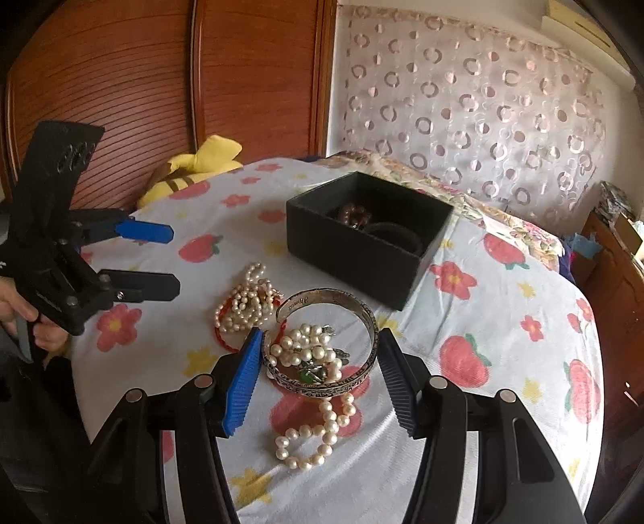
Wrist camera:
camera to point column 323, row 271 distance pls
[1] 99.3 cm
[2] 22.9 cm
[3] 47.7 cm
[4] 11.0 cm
2
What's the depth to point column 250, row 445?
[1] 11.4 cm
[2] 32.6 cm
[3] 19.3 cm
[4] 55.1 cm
1
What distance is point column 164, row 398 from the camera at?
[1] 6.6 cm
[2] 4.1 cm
1
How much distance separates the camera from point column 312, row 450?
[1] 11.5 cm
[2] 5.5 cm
1
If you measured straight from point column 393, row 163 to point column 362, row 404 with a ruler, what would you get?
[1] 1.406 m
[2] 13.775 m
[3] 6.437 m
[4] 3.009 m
1
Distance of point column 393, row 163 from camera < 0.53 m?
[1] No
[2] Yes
1
